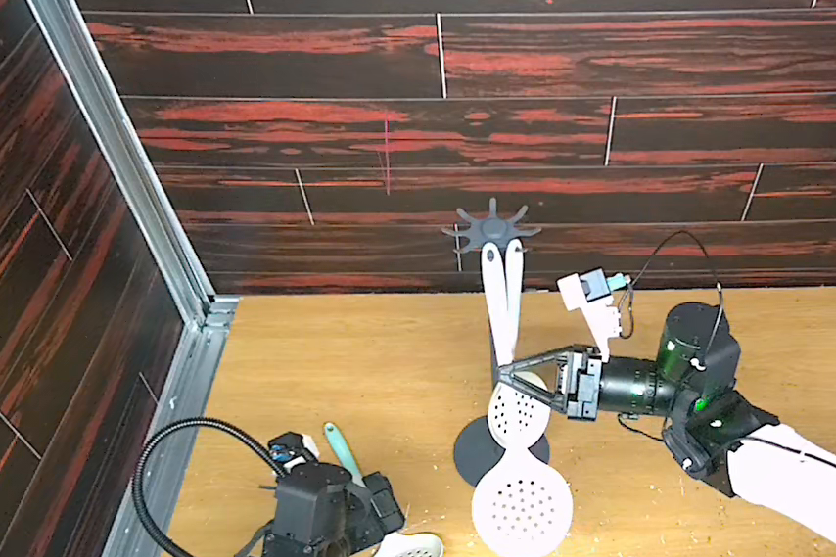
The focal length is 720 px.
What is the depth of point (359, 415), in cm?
109.7
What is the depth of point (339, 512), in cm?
65.4
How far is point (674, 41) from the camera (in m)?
0.891
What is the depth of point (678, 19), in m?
0.872
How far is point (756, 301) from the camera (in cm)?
122.7
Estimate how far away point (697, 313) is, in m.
0.652
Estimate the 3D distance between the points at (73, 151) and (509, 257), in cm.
62.1
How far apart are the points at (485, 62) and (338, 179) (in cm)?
28.9
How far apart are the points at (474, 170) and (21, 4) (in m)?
0.572
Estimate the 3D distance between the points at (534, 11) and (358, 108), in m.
0.266
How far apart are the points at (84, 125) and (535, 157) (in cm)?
60.7
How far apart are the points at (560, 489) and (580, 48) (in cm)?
55.2
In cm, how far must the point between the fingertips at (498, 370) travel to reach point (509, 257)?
11.5
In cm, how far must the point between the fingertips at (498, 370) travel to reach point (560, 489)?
13.8
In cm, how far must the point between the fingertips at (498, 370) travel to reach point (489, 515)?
15.1
